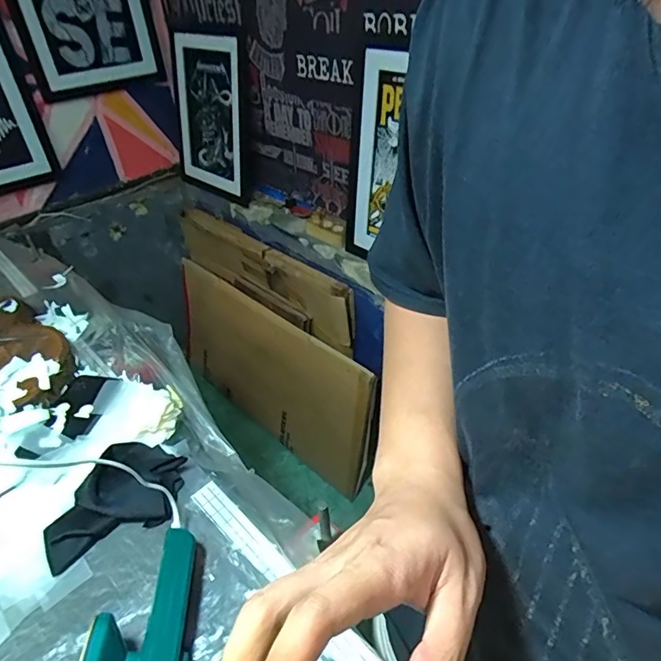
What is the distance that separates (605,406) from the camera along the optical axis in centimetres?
19.5

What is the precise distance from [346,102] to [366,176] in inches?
7.25

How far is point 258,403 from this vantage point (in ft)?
5.49

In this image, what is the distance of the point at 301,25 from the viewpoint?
117.4cm

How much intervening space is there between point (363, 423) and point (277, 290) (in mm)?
518

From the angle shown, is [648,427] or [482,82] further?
[482,82]

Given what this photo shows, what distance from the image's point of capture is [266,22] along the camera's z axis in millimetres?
1256

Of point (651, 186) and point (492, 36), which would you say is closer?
point (651, 186)

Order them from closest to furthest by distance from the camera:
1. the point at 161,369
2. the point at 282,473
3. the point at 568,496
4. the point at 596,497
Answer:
the point at 596,497 < the point at 568,496 < the point at 161,369 < the point at 282,473

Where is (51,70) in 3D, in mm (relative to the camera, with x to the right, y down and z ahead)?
(-807, -751, 1376)

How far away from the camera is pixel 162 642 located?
1.437ft

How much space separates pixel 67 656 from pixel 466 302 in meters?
0.51

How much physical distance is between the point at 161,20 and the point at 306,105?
0.68 meters

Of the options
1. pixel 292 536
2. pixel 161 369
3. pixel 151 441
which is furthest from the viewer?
pixel 161 369

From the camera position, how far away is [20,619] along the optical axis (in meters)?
0.49

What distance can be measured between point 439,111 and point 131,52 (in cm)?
170.0

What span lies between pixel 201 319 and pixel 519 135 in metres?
1.64

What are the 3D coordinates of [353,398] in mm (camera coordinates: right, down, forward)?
(74, 224, 1560)

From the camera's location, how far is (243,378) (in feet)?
5.56

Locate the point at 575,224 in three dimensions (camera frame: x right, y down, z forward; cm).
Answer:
(9.8, -4.2, 19.1)

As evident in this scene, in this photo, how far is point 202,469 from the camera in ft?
2.07

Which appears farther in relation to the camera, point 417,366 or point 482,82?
point 417,366

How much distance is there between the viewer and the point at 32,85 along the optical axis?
57.06 inches
